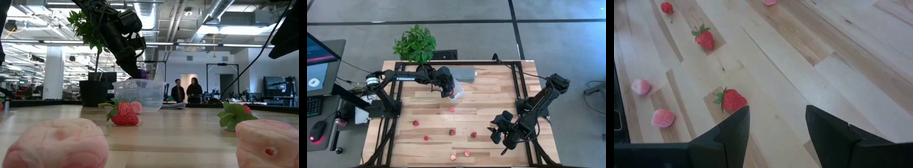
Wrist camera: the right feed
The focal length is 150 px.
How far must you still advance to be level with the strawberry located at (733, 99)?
Close to 10.5 cm.
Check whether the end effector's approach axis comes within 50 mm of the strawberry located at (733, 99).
No
